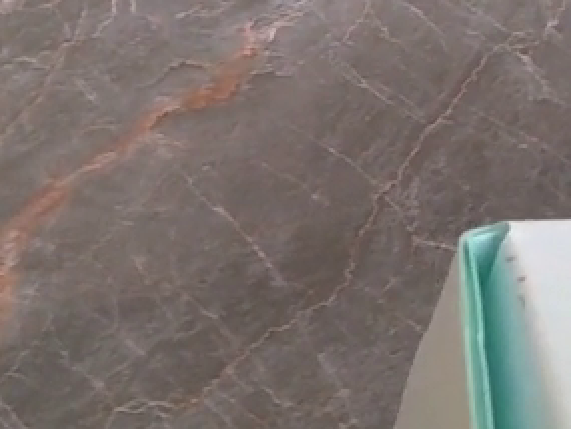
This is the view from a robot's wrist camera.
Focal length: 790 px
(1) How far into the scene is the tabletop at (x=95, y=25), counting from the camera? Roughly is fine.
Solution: Around 18 cm.
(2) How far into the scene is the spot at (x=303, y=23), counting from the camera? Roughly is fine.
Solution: Around 19 cm.
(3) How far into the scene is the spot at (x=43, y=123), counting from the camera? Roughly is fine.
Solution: Around 17 cm.
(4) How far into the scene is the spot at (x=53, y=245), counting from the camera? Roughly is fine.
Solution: Around 16 cm.
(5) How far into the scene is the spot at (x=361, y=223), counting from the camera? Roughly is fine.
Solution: Around 17 cm.
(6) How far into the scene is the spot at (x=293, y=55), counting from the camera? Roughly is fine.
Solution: Around 18 cm.
